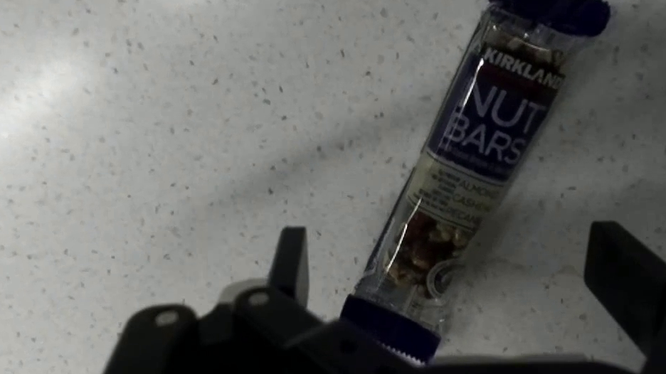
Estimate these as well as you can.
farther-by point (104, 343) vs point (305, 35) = 7 cm.
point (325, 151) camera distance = 22 cm.
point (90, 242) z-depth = 26 cm.
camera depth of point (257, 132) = 23 cm.
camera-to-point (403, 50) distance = 21 cm.
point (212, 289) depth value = 26 cm.
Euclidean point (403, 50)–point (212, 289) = 15 cm.
